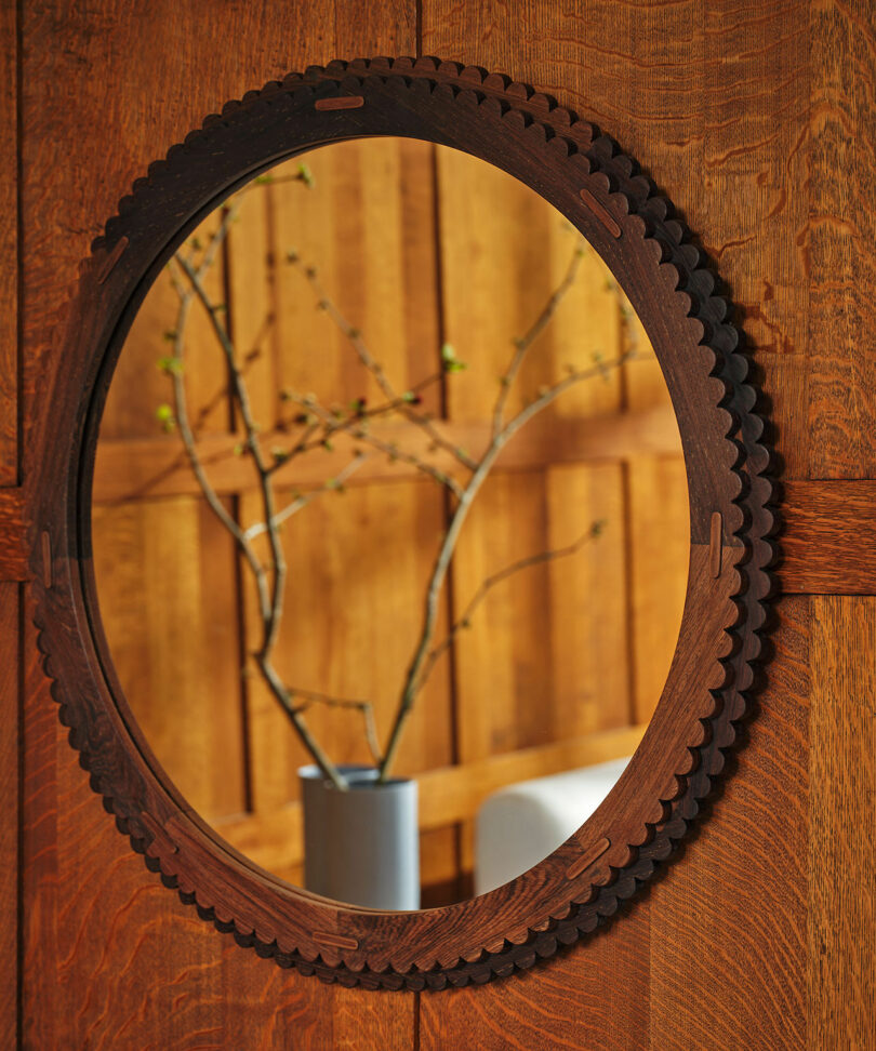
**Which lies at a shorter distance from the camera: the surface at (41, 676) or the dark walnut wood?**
the dark walnut wood

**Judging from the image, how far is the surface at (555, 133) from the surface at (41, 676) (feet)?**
approximately 2ft

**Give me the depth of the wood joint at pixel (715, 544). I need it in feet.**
approximately 5ft

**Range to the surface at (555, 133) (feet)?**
approximately 5ft

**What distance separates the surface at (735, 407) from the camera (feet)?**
approximately 5ft

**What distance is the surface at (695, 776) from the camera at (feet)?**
approximately 5ft

